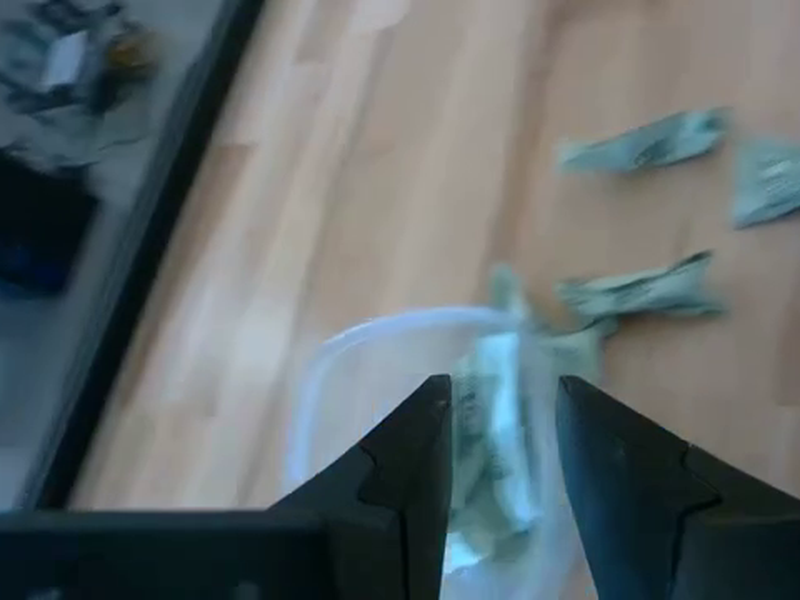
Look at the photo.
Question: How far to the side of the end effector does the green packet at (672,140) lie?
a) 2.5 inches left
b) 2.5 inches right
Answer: b

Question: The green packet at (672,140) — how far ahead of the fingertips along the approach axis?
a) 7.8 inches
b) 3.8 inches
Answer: b

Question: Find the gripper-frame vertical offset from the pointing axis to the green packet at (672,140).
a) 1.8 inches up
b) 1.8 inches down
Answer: a

